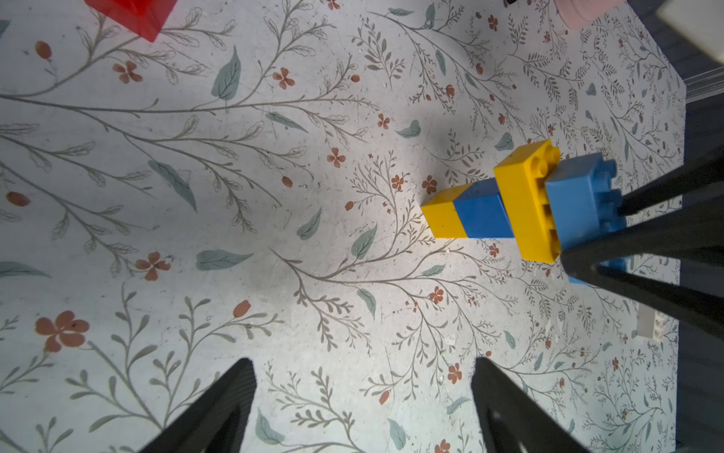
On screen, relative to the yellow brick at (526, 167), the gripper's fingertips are lower.
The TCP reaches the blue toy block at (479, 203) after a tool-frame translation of 0.081 m to the right, 0.023 m up and 0.100 m forward.
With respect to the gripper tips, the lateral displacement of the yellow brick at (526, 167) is 0.084 m to the right.
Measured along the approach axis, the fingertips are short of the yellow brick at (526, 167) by 0.065 m.
